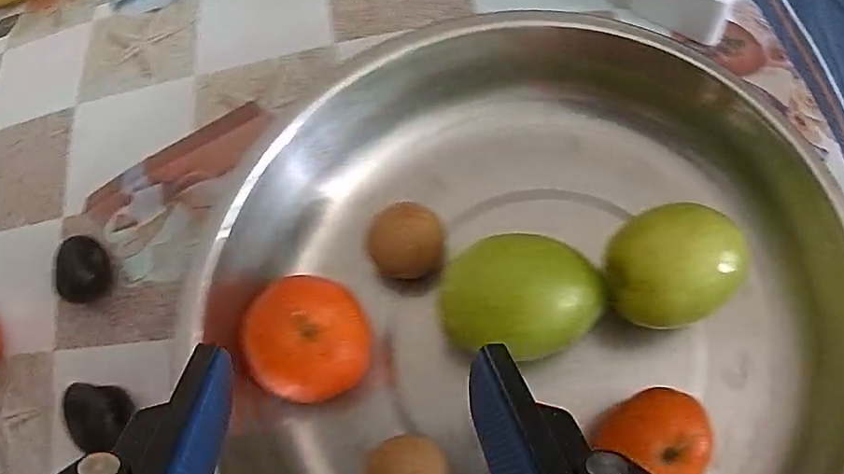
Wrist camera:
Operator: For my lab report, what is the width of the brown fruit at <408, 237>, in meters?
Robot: 0.026 m
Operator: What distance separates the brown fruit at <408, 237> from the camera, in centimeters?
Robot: 18.4 cm
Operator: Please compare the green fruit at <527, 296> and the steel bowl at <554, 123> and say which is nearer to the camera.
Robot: the green fruit
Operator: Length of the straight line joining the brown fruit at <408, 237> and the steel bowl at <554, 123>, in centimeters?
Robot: 7.9 cm
